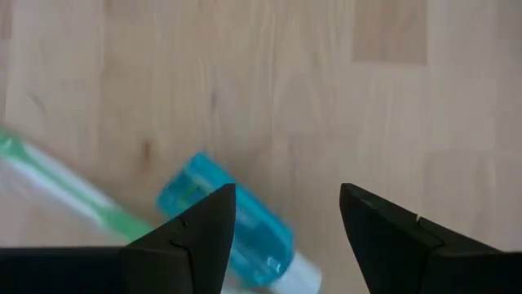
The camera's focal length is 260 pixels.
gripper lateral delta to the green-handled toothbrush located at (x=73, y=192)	left: 10.9 cm
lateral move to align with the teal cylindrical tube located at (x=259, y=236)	left: 1.2 cm
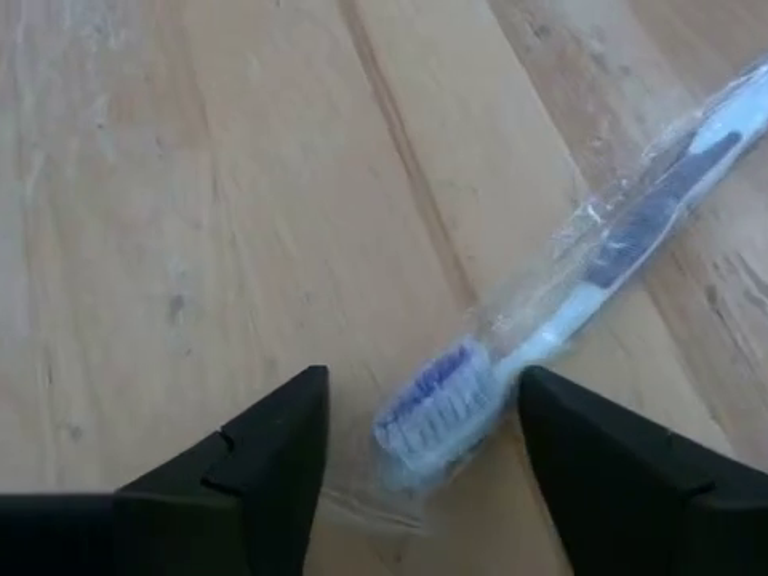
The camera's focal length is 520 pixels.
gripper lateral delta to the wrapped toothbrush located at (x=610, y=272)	right: 4.2 cm
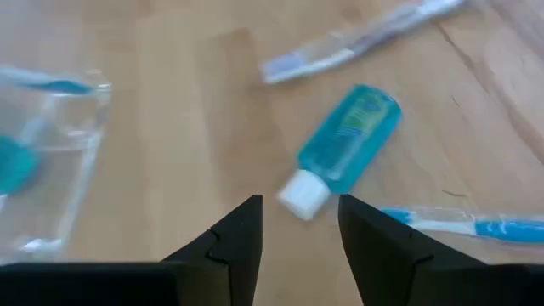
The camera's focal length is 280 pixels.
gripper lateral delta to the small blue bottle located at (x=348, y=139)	right: 3.2 cm
